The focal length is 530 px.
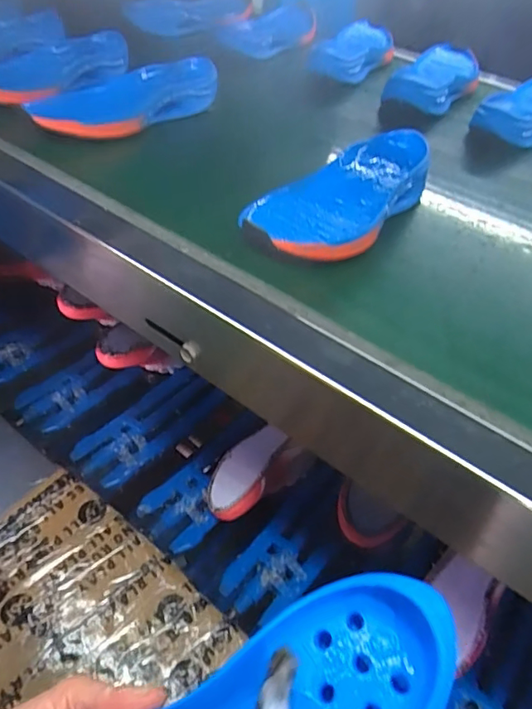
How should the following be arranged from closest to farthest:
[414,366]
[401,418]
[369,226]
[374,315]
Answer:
[401,418] → [414,366] → [374,315] → [369,226]

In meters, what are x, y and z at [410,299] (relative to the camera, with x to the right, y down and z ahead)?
(0.111, -0.042, 0.410)

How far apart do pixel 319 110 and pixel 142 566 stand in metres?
0.60

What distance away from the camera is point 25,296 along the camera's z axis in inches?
36.81

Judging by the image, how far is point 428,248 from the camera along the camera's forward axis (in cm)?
46.5

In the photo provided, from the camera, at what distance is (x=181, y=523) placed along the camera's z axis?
2.295 feet

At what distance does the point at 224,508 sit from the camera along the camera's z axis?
693 mm

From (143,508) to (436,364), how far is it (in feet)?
1.58

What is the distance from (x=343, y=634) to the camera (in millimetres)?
248

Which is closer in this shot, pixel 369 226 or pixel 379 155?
pixel 369 226

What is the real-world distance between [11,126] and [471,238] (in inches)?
18.88

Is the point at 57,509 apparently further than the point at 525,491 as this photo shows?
Yes

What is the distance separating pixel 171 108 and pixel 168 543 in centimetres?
52.9

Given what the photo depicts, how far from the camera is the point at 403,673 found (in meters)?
0.23

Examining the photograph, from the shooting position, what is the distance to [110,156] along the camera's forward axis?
1.917 feet

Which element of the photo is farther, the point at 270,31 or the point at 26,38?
the point at 270,31

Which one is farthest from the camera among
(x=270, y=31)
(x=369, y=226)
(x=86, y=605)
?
(x=270, y=31)

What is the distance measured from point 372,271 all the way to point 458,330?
90mm

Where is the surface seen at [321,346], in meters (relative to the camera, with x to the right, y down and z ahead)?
(0.037, -0.005, 0.357)

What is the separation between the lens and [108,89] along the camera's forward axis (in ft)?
1.96

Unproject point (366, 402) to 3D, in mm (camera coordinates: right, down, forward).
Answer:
(61, 29, 324)

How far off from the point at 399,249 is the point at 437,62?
0.46 meters

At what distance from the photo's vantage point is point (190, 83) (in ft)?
2.03
